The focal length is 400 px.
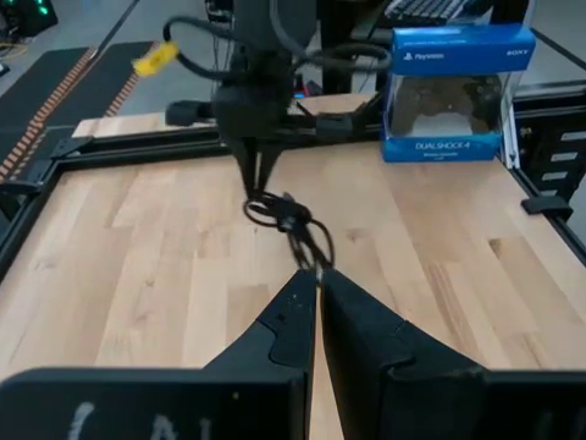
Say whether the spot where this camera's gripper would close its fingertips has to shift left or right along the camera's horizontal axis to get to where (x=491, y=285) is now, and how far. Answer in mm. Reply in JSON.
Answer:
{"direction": "right", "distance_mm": 220}

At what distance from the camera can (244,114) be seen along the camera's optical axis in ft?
1.10

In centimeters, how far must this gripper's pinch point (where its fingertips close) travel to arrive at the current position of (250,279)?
38.0

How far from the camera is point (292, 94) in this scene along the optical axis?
354 mm

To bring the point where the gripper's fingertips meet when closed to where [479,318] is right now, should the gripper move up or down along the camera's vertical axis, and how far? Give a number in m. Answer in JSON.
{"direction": "down", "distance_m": 0.085}

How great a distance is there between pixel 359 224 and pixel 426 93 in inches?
8.38

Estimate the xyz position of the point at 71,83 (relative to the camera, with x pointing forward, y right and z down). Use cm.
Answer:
(295.2, -169.2, -103.9)

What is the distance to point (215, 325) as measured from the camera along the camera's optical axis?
43.6 cm

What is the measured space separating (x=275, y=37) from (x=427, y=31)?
32.6 cm

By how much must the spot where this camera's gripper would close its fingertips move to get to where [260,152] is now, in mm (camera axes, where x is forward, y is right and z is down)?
(279, -39, -87)

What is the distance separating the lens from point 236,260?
504mm

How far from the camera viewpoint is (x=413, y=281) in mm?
466

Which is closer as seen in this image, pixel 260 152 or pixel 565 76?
pixel 260 152

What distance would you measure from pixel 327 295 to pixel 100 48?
160.54 inches

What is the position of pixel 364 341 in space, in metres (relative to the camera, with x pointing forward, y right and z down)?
(0.068, 0.012, 0.021)

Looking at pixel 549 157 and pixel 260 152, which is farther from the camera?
pixel 549 157

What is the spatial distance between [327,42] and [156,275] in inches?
27.21

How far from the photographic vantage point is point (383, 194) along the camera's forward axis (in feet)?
1.91

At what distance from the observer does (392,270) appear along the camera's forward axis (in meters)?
0.48

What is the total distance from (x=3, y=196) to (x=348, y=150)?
1.829ft

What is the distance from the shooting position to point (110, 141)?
0.70m

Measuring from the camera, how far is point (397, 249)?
50.2 cm

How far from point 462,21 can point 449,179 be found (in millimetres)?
222

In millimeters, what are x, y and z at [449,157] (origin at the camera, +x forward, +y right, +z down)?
(623, 244, -98)

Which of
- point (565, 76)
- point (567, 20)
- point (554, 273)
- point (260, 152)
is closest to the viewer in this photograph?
point (260, 152)

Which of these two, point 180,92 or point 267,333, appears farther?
point 180,92

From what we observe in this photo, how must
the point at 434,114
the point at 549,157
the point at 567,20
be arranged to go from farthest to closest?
the point at 567,20
the point at 549,157
the point at 434,114
